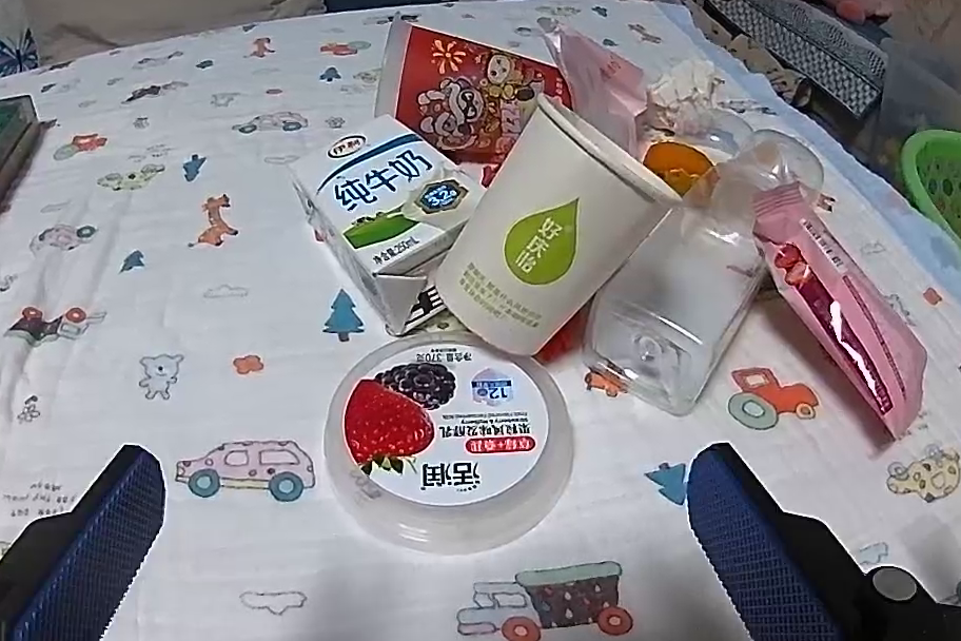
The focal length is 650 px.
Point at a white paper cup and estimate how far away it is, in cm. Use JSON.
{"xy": [570, 205], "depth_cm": 20.9}
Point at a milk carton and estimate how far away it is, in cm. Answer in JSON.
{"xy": [389, 205], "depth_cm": 28.7}
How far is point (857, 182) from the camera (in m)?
0.375
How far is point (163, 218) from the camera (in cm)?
36.9
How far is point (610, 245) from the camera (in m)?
0.216
